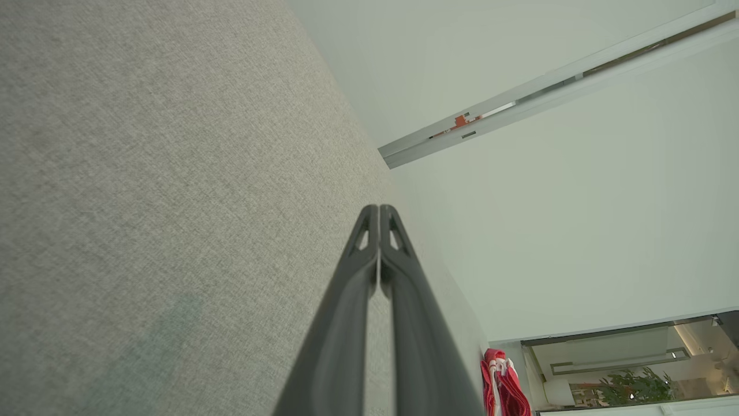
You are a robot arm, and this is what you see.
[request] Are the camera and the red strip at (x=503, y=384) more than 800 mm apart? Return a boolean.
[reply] False
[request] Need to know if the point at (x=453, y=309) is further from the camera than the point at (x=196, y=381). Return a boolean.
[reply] True
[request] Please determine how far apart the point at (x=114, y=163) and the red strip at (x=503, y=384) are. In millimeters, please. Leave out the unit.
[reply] 669
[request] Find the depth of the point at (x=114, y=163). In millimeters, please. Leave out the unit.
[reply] 132
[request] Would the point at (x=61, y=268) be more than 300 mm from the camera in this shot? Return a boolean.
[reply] False
